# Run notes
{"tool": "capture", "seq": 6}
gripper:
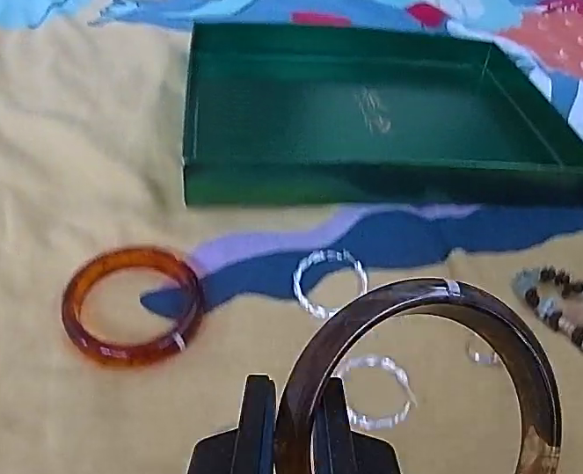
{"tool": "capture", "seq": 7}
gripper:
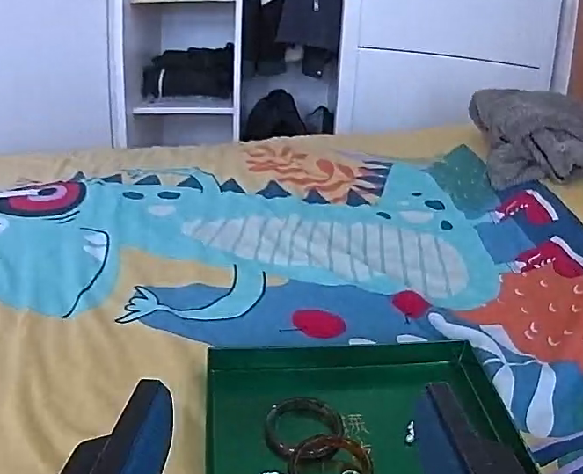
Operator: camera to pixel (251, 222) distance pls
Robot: 35.8 inches
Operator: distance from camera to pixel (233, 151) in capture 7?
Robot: 49.9 inches
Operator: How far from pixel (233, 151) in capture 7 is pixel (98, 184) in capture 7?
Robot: 13.8 inches
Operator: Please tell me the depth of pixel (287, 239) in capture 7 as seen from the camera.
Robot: 33.7 inches
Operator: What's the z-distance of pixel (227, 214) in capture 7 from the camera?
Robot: 37.1 inches
